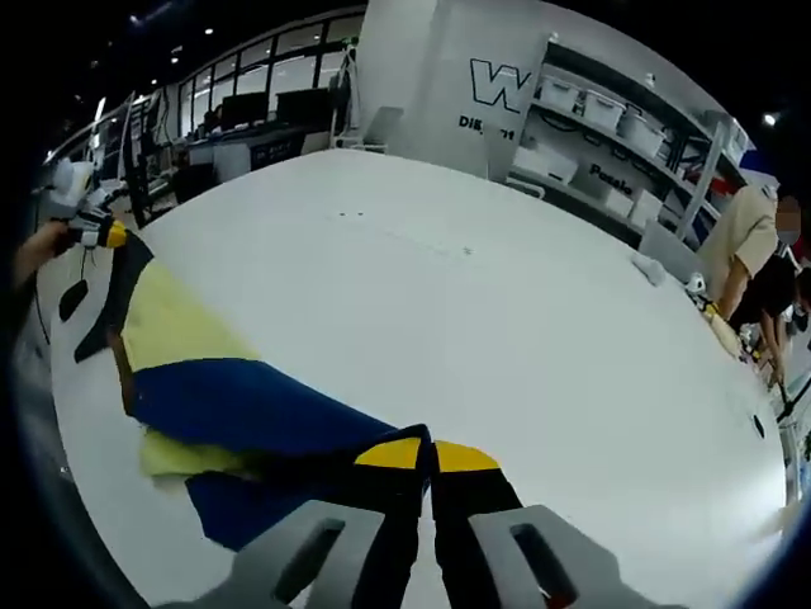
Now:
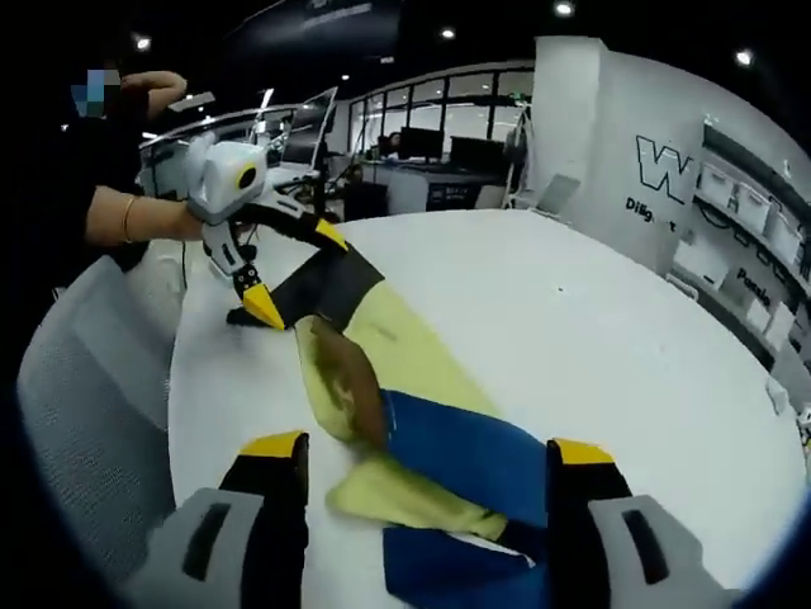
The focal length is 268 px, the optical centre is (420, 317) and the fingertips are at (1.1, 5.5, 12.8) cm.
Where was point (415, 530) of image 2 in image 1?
[202, 477]
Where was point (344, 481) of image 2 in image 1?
[142, 449]
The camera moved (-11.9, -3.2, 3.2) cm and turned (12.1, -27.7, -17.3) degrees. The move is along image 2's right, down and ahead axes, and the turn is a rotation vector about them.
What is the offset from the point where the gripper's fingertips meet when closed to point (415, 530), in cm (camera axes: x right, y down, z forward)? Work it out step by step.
Match in image 1: (202, 477)
Lens distortion: too large to triangulate
Depth ≈ 13.4 cm
Right of the camera ≈ -0.3 cm
Down from the camera ≈ 13.9 cm
From the fingertips = (right, down, depth) − fingertips = (-0.3, 13.9, 13.4) − (1.1, 5.5, 12.8) = (-1.4, 8.4, 0.6) cm
Would closing now pinch that exact spot? no
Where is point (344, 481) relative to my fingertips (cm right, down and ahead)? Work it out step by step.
Match in image 1: (142, 449)
Lens distortion: too large to triangulate
Depth ≈ 14.1 cm
Right of the camera ≈ -4.8 cm
Down from the camera ≈ 10.3 cm
From the fingertips = (right, down, depth) − fingertips = (-4.8, 10.3, 14.1) − (1.1, 5.5, 12.8) = (-5.9, 4.8, 1.3) cm
Would closing now pinch that exact spot? no
